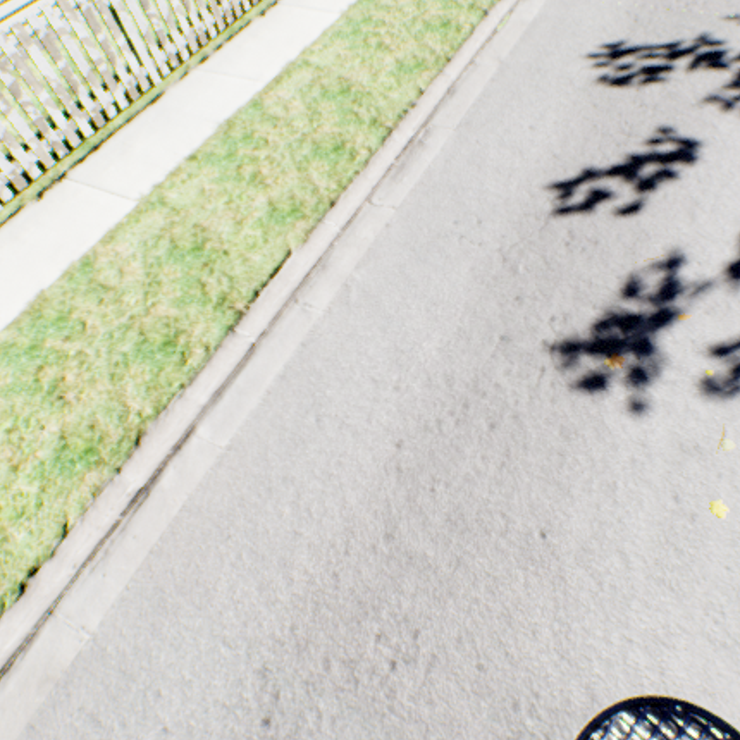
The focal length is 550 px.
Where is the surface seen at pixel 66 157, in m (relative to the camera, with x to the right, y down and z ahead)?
(-3.43, -2.46, 6.65)

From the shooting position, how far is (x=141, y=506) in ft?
13.4

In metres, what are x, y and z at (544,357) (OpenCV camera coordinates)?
(1.34, -0.10, 4.06)

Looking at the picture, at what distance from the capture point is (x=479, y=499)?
360cm

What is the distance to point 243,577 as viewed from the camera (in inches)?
144

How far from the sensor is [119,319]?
194 inches

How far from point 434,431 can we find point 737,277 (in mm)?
2758

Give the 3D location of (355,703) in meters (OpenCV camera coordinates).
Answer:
(-0.06, 1.82, 3.16)

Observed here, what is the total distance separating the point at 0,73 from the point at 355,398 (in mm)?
4932

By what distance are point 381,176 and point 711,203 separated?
10.2 ft

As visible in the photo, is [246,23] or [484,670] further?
[246,23]

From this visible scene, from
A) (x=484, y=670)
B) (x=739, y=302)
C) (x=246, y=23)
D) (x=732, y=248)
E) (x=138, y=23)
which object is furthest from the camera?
(x=246, y=23)

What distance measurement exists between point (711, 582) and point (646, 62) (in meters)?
5.65

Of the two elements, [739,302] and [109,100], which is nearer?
[739,302]

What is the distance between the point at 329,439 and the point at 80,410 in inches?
76.8

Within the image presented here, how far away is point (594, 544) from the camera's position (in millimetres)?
3303

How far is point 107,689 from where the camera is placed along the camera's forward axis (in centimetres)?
349

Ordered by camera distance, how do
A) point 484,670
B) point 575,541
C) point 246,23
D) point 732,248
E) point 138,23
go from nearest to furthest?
point 484,670 → point 575,541 → point 732,248 → point 138,23 → point 246,23

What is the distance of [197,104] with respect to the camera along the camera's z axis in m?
6.66

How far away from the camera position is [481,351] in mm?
4201

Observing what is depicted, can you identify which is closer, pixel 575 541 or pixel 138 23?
pixel 575 541

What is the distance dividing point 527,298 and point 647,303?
37.3 inches

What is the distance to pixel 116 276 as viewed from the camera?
5.24 m
